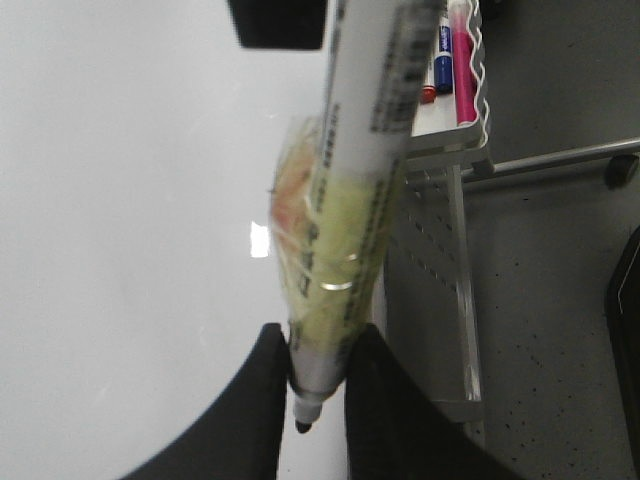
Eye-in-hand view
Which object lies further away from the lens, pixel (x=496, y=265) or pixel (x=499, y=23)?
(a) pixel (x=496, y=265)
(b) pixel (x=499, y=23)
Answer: (b)
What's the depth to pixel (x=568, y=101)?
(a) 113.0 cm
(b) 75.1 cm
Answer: (a)
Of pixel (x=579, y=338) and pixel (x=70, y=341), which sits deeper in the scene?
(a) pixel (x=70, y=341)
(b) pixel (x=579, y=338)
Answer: (b)
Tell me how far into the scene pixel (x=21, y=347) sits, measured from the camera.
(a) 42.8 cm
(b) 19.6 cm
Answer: (b)
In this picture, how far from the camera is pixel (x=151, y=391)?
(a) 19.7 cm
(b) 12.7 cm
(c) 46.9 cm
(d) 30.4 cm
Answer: (a)
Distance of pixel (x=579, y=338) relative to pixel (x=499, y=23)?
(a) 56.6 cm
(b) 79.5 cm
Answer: (b)
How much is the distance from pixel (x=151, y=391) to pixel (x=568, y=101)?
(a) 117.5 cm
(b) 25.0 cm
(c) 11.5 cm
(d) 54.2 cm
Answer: (a)
